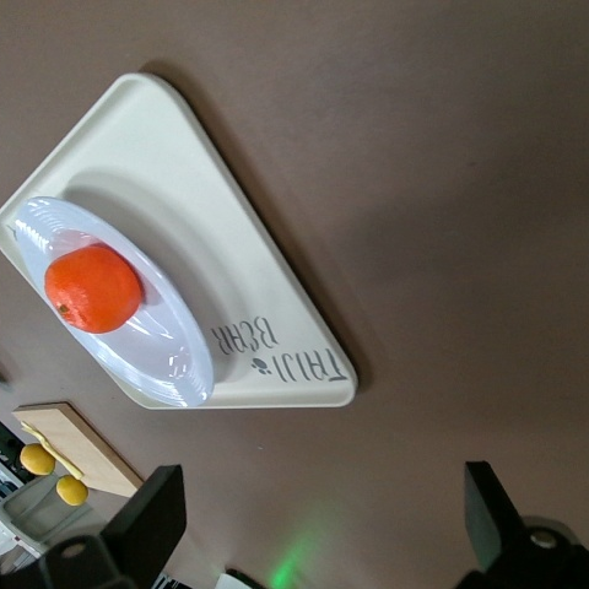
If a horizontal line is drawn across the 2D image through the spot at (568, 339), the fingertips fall below it.
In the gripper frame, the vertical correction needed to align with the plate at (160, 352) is 3.1 centimetres down.
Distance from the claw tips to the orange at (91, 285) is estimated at 30.7 centimetres.
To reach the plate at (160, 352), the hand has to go left.
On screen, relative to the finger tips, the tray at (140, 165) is higher.
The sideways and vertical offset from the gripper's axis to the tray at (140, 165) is 14.0 centimetres left and 13.2 centimetres up.
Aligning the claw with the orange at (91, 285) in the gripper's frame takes 20.2 centimetres left and 4.3 centimetres up.
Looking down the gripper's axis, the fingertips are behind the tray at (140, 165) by 18.5 centimetres.
